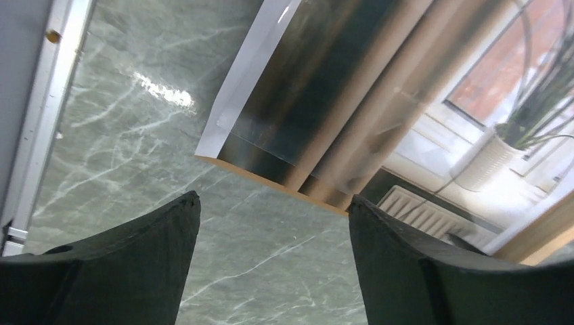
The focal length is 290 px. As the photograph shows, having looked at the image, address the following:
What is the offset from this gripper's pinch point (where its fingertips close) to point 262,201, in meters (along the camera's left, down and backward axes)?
(0.012, 0.011, -0.078)

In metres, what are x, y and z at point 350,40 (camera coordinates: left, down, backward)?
(-0.037, -0.071, -0.169)

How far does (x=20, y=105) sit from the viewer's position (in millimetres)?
203

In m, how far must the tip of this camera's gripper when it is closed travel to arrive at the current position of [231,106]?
0.068

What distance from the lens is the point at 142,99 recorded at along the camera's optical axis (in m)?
0.175

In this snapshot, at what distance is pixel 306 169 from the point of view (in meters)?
0.209

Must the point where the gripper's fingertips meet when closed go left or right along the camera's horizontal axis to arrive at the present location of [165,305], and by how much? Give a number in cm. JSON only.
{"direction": "left", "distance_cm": 3.9}

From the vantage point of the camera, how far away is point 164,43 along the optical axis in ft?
0.527

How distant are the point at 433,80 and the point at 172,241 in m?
0.176

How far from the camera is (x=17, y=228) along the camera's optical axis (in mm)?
221

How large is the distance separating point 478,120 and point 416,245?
164mm

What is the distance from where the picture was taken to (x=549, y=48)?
18.1 cm

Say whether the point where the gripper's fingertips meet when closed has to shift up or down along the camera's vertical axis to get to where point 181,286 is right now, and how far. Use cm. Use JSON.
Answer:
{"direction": "down", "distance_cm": 3.5}

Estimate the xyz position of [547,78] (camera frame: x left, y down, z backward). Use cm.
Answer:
(-17.3, -5.7, -19.2)

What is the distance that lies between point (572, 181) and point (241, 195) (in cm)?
27.7

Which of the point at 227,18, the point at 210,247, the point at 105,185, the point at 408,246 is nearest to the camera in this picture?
the point at 408,246

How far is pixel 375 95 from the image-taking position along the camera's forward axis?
18.7 centimetres

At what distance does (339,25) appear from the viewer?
164 mm

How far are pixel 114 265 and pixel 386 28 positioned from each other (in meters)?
0.173

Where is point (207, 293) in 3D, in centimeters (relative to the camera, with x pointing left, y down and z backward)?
(7.5, 12.4, -27.9)

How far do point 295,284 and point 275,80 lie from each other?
0.660 feet

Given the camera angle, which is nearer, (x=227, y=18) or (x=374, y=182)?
(x=227, y=18)

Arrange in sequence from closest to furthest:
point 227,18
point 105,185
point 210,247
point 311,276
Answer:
point 227,18 → point 105,185 → point 210,247 → point 311,276

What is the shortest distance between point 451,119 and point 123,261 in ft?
0.683

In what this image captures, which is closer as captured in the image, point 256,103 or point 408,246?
point 408,246

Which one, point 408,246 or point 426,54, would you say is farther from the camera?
point 426,54

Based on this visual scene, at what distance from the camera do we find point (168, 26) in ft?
0.513
